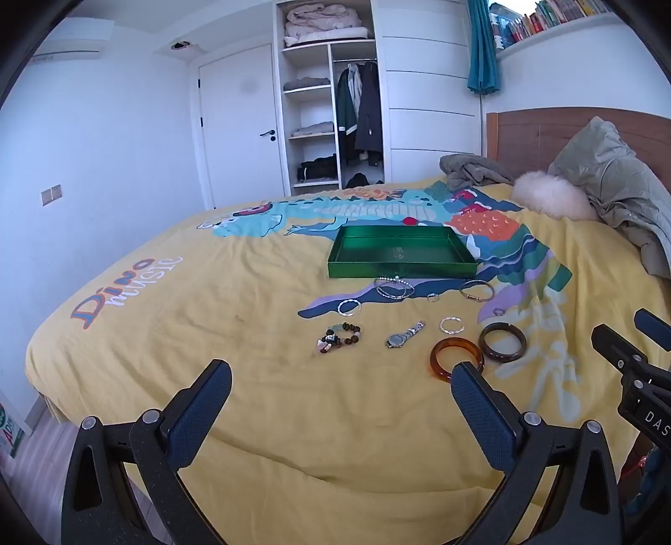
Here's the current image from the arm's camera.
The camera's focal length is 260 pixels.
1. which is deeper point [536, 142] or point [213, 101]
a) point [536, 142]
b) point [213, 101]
b)
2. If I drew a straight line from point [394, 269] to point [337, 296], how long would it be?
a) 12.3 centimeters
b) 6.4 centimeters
a)
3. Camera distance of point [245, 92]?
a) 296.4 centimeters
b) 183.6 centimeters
b)
